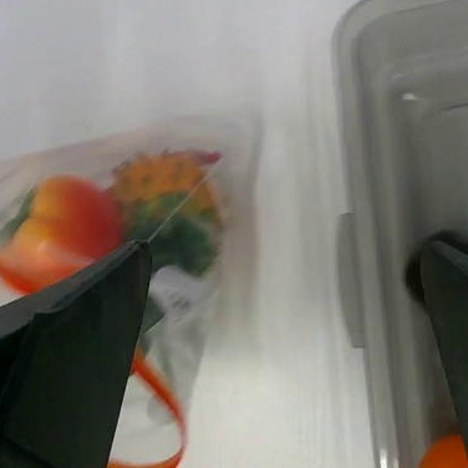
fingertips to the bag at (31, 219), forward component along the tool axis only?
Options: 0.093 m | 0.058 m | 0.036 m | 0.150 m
0.093 m
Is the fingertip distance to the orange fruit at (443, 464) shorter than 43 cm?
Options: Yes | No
Yes
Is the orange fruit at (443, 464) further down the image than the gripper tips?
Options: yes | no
yes
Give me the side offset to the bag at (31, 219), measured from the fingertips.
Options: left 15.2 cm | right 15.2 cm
left 15.2 cm
